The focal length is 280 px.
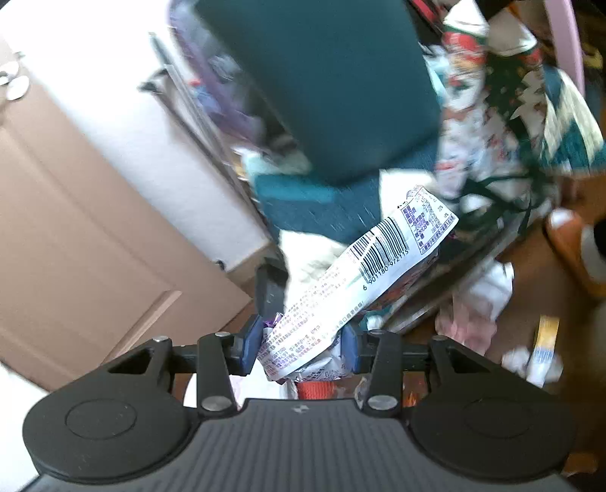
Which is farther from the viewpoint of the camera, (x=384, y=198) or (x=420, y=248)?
(x=384, y=198)

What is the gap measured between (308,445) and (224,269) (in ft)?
3.034

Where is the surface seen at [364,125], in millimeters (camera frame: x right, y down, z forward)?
(74, -144, 293)

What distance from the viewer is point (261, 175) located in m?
0.508

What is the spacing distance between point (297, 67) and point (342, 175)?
147 millimetres

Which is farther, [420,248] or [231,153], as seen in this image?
[231,153]

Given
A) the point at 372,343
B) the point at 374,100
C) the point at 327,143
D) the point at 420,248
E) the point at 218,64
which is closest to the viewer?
the point at 372,343

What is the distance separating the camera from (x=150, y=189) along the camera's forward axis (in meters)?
0.690

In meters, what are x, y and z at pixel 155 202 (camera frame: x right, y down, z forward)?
(-0.405, -0.139, 0.718)

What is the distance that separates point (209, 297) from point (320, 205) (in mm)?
589

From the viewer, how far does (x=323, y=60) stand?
0.235 meters

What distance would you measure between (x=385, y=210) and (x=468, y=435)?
0.913 feet

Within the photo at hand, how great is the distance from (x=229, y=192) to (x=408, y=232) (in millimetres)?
709

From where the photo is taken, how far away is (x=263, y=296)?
845 mm

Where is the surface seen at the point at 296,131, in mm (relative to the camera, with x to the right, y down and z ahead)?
(-3, -138, 303)

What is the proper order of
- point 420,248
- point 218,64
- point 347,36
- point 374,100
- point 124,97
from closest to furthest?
point 420,248, point 347,36, point 374,100, point 218,64, point 124,97

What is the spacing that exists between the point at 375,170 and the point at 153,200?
24.79 inches

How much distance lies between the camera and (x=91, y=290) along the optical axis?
2.032 ft

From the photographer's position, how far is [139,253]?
2.166 ft

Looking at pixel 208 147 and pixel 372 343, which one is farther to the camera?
pixel 208 147

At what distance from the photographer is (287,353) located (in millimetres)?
142

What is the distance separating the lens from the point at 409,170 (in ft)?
1.039

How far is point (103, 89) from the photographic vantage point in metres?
0.490
